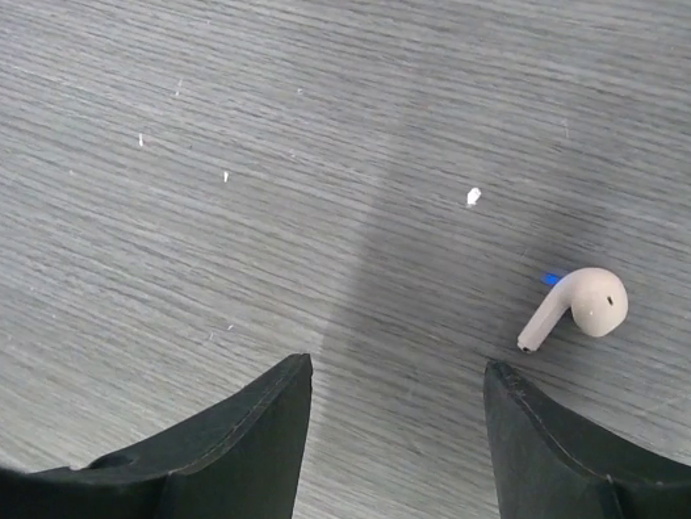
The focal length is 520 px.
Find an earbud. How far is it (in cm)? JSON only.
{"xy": [591, 292], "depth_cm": 13.0}
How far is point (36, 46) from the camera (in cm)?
17.7
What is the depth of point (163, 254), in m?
0.18
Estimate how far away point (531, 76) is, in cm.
13.5
